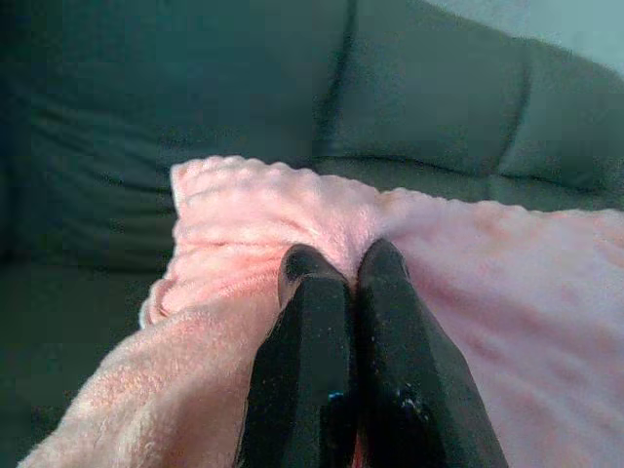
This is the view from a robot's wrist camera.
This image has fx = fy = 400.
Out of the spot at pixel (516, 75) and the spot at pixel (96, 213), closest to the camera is the spot at pixel (96, 213).
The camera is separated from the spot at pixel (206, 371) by 8.3 centimetres.
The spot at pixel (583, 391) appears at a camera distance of 10.7 centimetres.
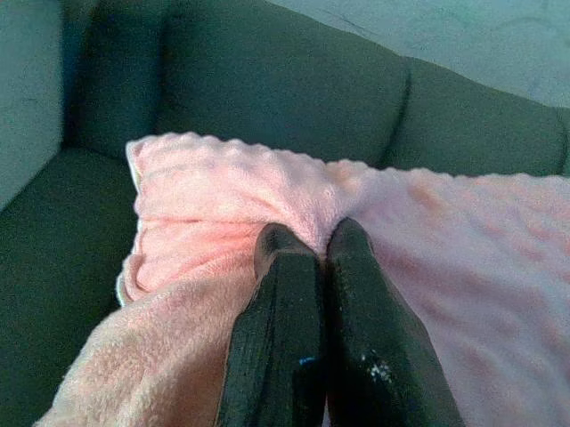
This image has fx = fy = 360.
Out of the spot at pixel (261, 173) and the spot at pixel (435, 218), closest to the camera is the spot at pixel (261, 173).
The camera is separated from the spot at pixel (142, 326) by 8.4 centimetres.
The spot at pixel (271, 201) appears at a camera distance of 11.2 centimetres.
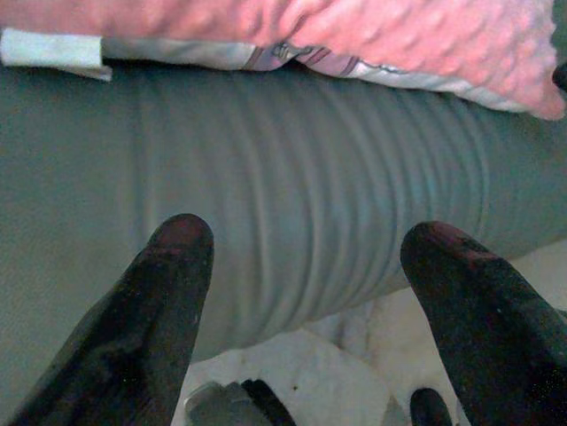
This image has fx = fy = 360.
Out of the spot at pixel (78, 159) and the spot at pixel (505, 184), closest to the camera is the spot at pixel (78, 159).
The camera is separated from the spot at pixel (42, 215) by 16.5 centimetres.
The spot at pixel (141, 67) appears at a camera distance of 23.0 centimetres.
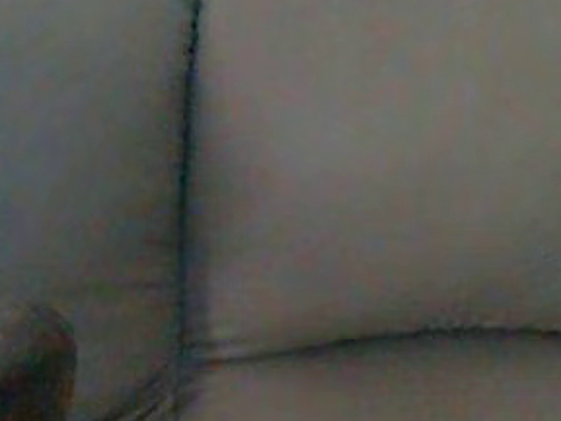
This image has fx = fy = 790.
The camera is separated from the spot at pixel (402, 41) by 63.7 centimetres.
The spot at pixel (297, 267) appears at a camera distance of 63.4 centimetres.
